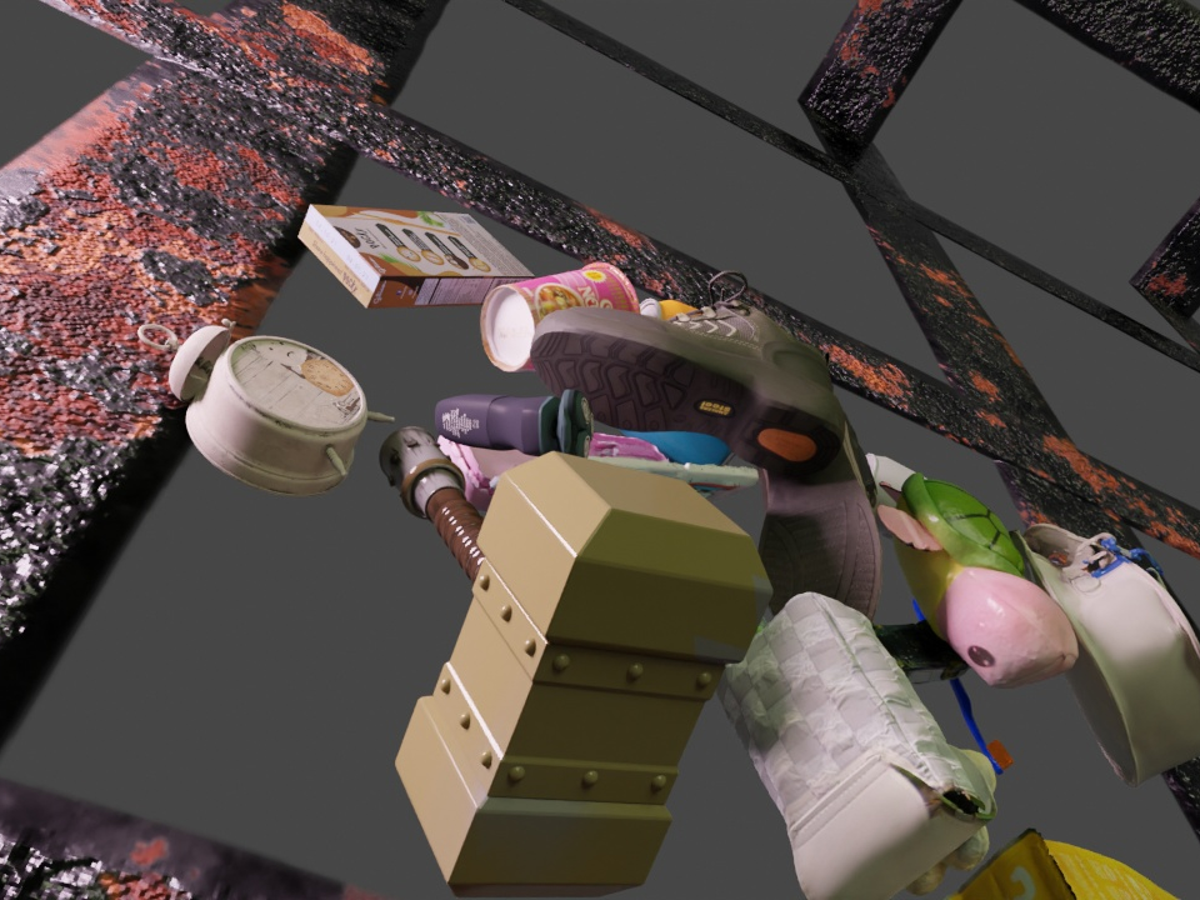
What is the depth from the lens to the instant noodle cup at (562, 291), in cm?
96.0
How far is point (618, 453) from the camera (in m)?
0.78
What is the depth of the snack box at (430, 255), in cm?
99.9
